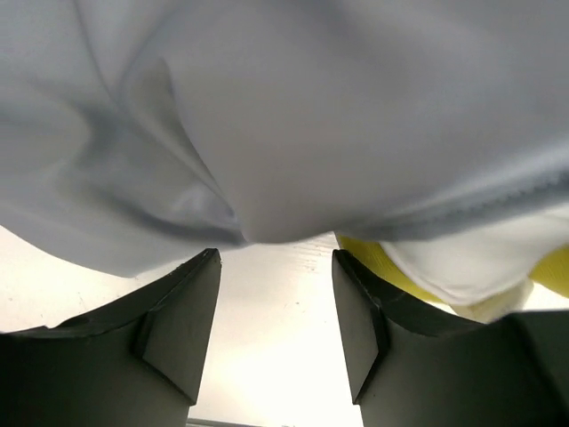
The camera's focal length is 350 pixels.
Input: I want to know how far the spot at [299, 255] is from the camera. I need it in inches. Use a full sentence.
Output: Relative to the camera, the spot at [299, 255] sits at a depth of 9.2 inches.
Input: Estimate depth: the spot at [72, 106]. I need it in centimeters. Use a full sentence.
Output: The range from the camera to the spot at [72, 106] is 19.5 centimeters.
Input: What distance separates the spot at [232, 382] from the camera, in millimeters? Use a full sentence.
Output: The spot at [232, 382] lies at roughly 269 millimeters from the camera.
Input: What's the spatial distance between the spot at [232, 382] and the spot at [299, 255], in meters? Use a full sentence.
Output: Measured point to point, the spot at [232, 382] and the spot at [299, 255] are 0.121 meters apart.
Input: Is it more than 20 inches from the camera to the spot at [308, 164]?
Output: No
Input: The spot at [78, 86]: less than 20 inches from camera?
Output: Yes
